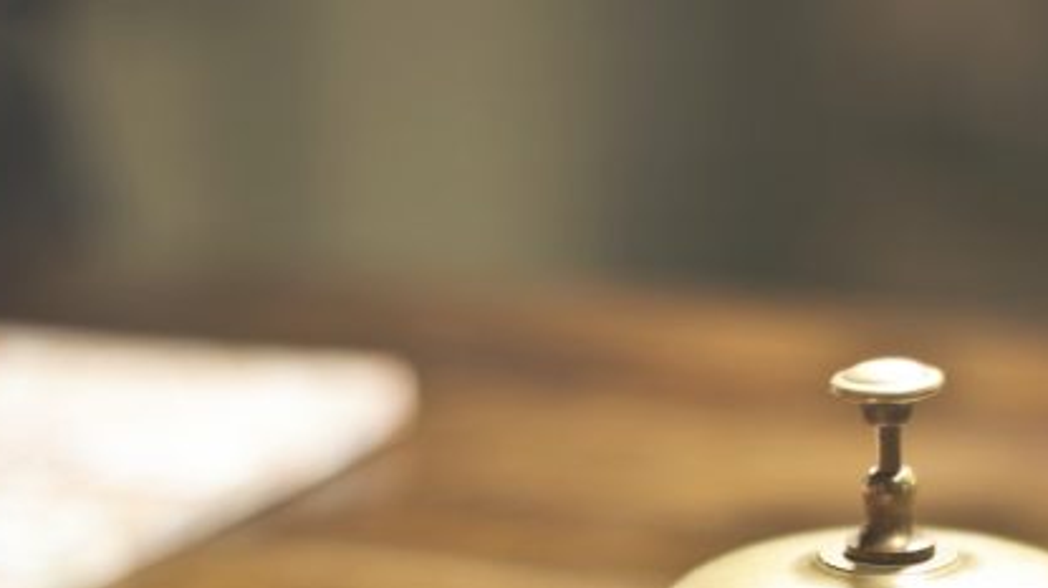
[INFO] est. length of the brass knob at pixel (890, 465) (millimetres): 33
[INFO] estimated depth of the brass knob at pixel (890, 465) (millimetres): 531
